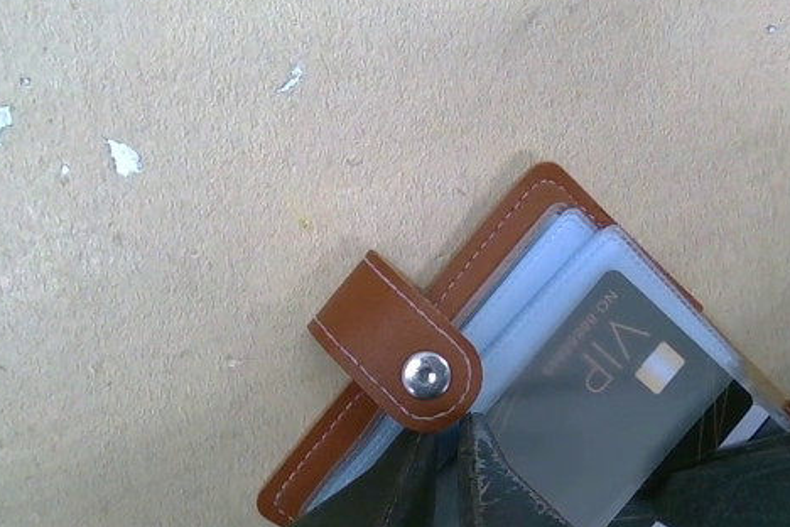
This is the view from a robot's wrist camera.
Ignoring sideways offset, the card holder at (377,330) is ahead of the fingertips along the approach axis by one centimetre.
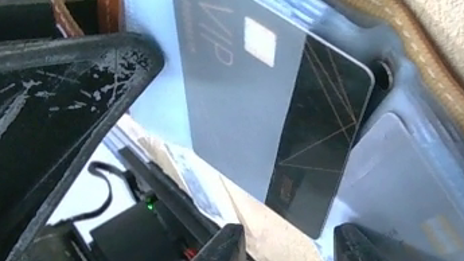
Ignoring sideways offset, the protruding dark-grey card at (245,102) is ahead of the fingertips along the approach axis by two centimetres.
